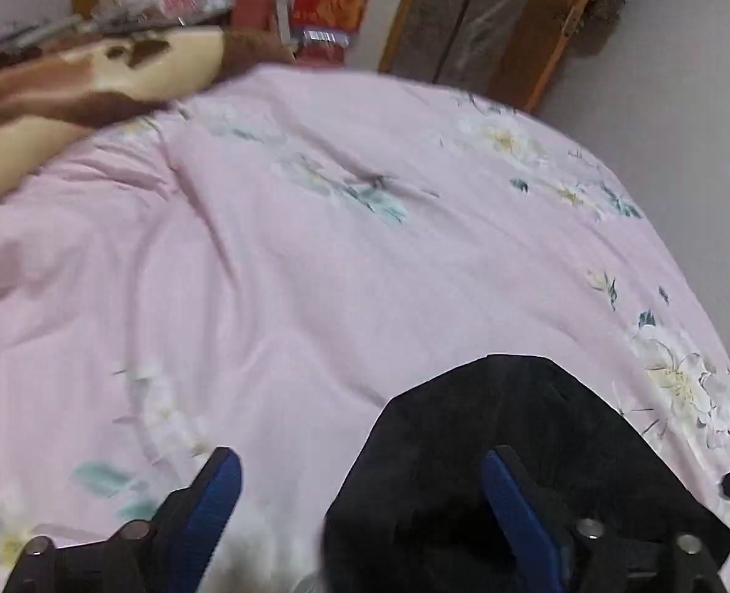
1. Point to the pink flowered bedspread. Answer in JSON.
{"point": [259, 263]}
2. The spot at (191, 341) and the spot at (121, 294): distance, in centimeters? Roughly is fine. Answer in JSON.
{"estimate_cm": 8}
